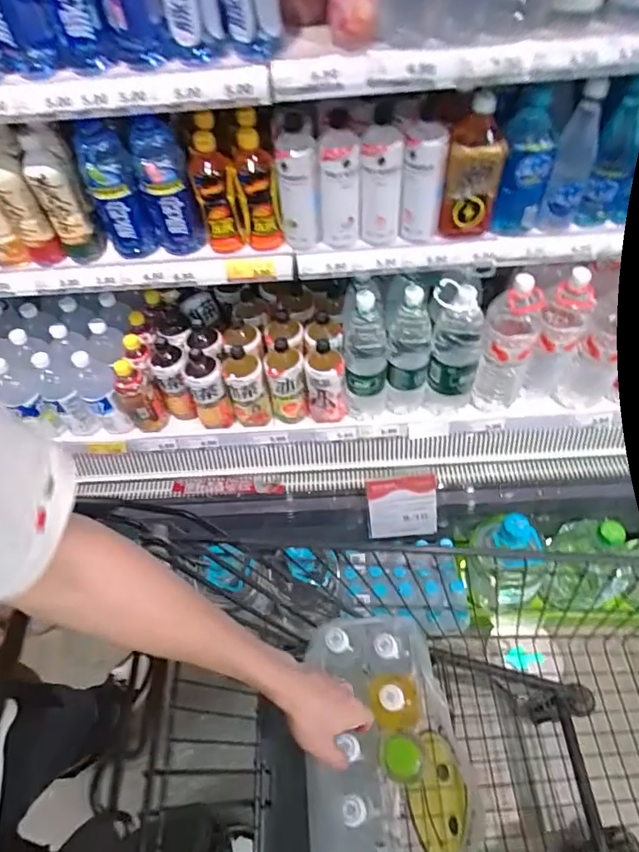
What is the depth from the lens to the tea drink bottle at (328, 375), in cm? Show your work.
Edges: (322, 338), (327, 423)
Physical span across the view ≈ 18.2 cm
Apparent span = √((327 - 322)² + (423 - 338)²) = 85 px
Focal length ≈ 510 px
Depth = focal length × physical span / apparent span = 510 × 18.2 / 85 = 109.2 cm
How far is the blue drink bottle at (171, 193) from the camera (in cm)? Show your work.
Edges: (146, 116), (184, 255)
Physical span across the view ≈ 24.2 cm
Apparent span = √((184 - 146)² + (255 - 116)²) = 144 px
Depth = focal length × physical span / apparent span = 510 × 24.2 / 144 = 85.7 cm
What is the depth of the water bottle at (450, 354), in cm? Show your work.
Edges: (451, 278), (443, 412)
Physical span across the view ≈ 27.8 cm
Apparent span = √((451 - 443)² + (412 - 278)²) = 134 px
Depth = focal length × physical span / apparent span = 510 × 27.8 / 134 = 105.8 cm
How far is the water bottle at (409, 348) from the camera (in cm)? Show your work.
Edges: (410, 281), (408, 413)
Physical span across the view ≈ 27.2 cm
Apparent span = √((410 - 408)² + (413 - 281)²) = 132 px
Depth = focal length × physical span / apparent span = 510 × 27.2 / 132 = 105.1 cm
